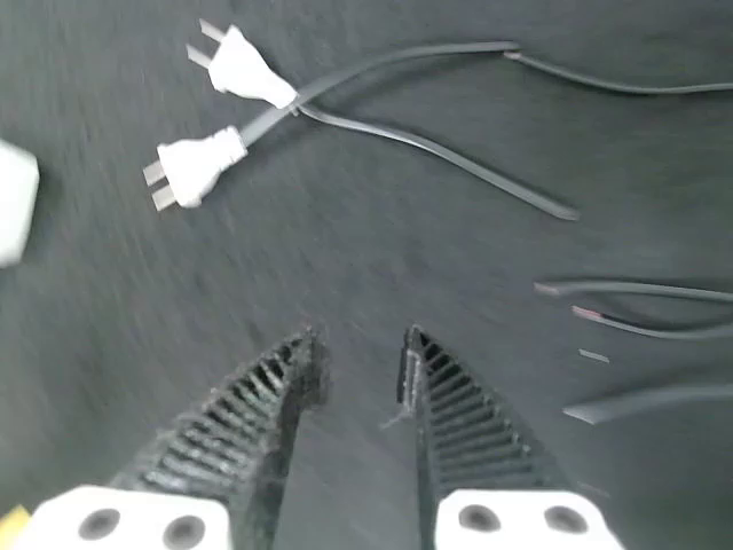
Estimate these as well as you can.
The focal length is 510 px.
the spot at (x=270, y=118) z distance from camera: 9.3 inches.
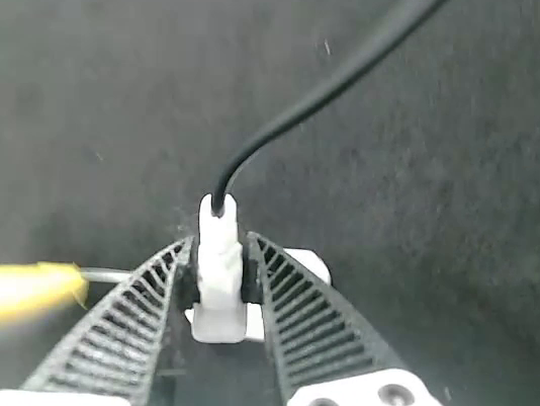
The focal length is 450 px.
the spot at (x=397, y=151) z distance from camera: 7.1 inches.
